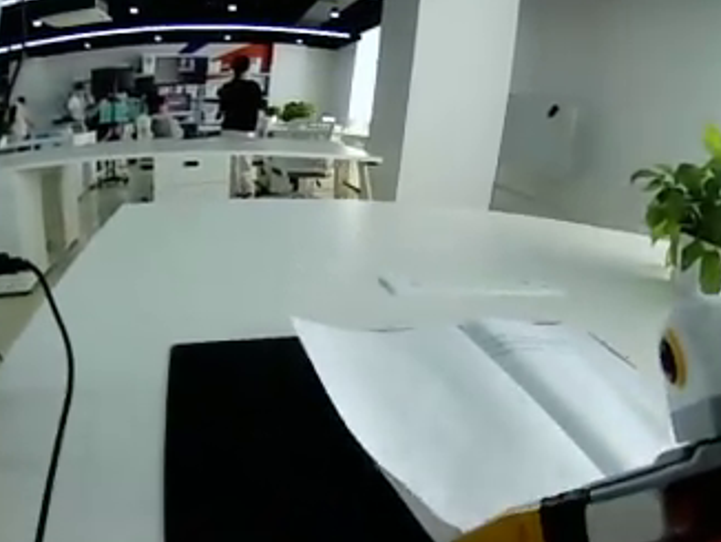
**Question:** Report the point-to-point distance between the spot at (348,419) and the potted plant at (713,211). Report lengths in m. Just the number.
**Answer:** 0.87

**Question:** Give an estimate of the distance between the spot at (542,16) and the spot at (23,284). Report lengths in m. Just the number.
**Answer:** 4.30

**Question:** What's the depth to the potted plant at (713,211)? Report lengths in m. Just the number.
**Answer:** 0.74

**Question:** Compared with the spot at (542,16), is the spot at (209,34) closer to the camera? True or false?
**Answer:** false

